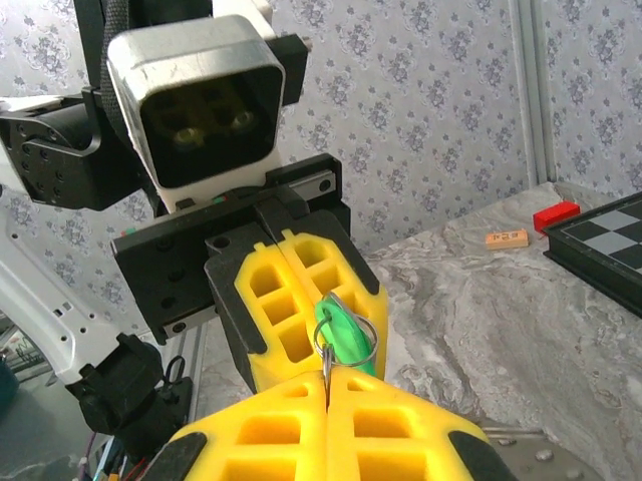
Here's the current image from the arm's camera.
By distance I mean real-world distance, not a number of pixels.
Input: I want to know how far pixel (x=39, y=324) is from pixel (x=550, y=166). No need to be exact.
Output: 875 mm
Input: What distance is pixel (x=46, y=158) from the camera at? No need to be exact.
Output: 220 mm
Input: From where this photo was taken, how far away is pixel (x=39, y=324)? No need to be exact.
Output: 392 mm
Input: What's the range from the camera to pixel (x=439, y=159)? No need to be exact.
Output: 764 mm
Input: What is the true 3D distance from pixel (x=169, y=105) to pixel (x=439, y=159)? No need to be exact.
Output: 728 mm
